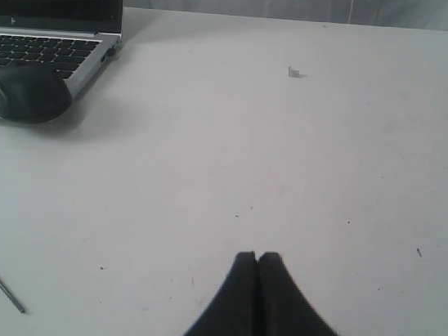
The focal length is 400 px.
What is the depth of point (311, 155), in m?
0.382
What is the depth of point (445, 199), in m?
0.342
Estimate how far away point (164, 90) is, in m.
0.470
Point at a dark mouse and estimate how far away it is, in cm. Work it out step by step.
Pixel: (33, 94)
Endpoints: (30, 65), (35, 122)
Span in the image = sqrt((35 - 30)^2 + (122 - 65)^2) = 57 px
Real span ≈ 5.4 cm
Distance = focal length * real span / span in the image = 400 * 5.4 / 57 = 37.9 cm
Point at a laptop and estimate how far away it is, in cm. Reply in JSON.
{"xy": [69, 34], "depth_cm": 52.0}
